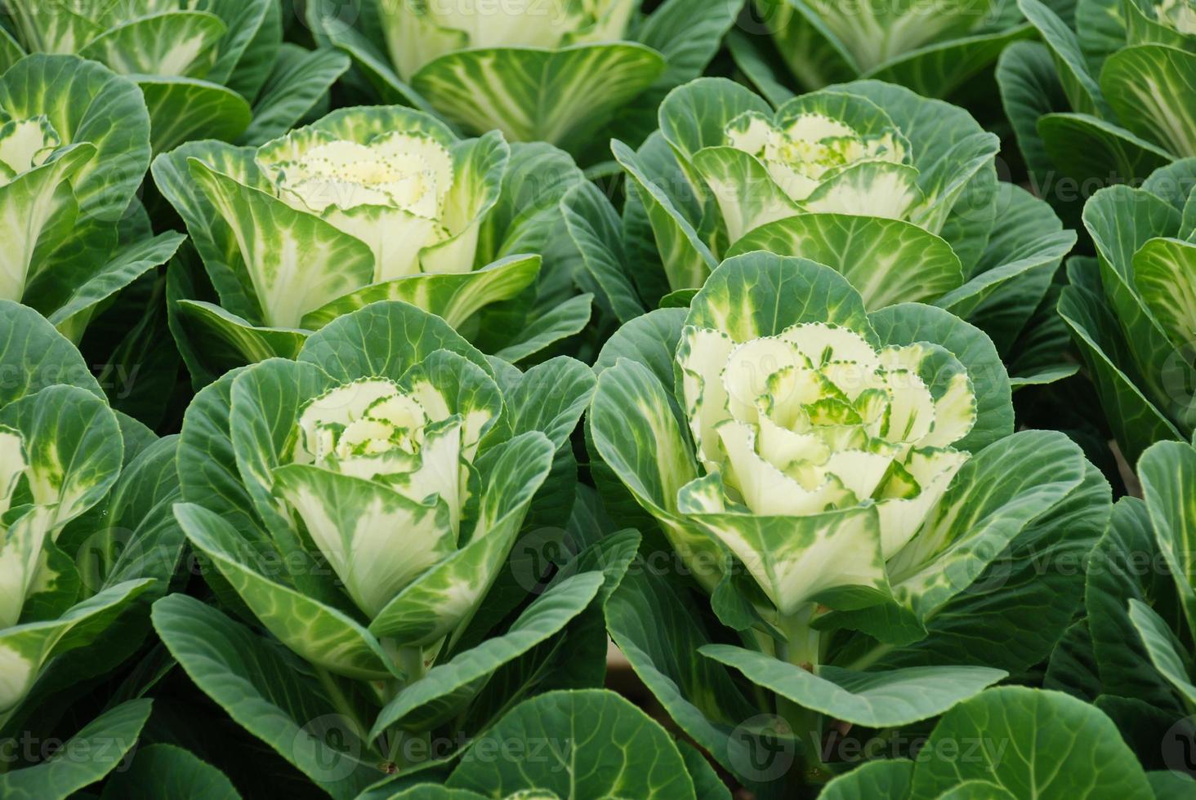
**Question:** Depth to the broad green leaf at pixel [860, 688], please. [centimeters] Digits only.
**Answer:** 97.9

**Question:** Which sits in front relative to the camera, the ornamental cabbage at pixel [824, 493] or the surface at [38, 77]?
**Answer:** ornamental cabbage at pixel [824, 493]

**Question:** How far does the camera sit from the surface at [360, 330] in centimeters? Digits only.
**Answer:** 103.6

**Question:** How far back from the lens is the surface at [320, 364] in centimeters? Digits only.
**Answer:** 102.4

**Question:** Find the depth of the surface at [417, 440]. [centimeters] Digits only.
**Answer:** 96.0

